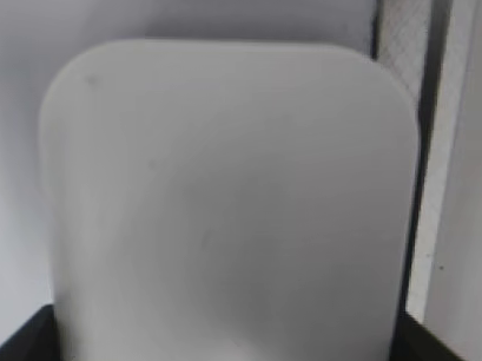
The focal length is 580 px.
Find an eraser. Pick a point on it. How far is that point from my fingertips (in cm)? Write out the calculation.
Where the fingertips would meet: pixel (217, 342), depth ≈ 12.1 cm
Eraser: pixel (220, 231), depth ≈ 9.9 cm
Forward = object depth − fingertip depth = 9.9 − 12.1 = -2.2 cm
Right of the fingertips ≈ 0.1 cm
Down from the fingertips ≈ -2.4 cm
Straight-line distance = √(forward² + right² + down²) = √((-2.2)² + 0.1² + (-2.4)²) = 3.3 cm
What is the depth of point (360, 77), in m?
0.09
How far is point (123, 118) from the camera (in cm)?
9.3
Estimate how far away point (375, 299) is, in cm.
10.1
